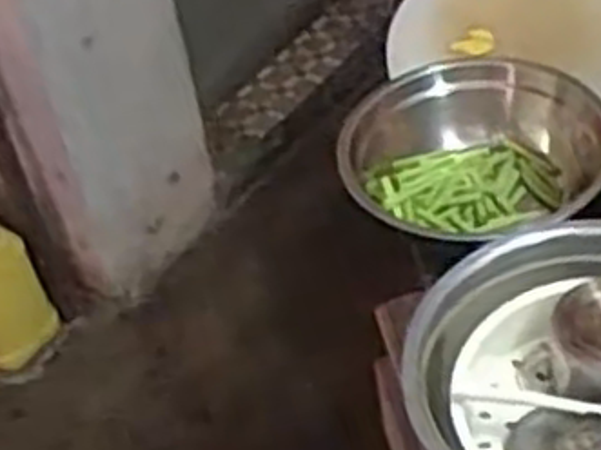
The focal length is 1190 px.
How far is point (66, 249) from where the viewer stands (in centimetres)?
198.3

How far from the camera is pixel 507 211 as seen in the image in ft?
3.347

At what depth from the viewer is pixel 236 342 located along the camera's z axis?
2.029 metres

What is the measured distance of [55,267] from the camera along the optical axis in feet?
6.626

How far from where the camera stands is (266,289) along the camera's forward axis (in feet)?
6.787

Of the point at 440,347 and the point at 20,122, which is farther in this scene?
the point at 20,122

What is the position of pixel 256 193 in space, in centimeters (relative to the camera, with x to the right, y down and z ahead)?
(-7.7, -5.8, 219.3)

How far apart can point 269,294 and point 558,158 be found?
1086 mm

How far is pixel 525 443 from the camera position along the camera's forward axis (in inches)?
33.61

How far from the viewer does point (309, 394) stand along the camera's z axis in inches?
76.53

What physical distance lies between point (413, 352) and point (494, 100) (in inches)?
12.77

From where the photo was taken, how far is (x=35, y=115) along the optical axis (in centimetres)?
189.2

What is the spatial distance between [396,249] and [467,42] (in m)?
0.765

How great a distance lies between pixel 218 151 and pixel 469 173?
4.197ft

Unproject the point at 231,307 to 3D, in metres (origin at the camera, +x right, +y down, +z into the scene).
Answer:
(-0.116, 0.142, 2.069)

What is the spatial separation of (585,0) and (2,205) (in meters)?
1.056

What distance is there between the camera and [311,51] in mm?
2341

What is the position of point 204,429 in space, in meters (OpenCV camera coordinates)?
(-0.153, 0.330, 1.950)

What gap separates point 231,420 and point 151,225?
351mm
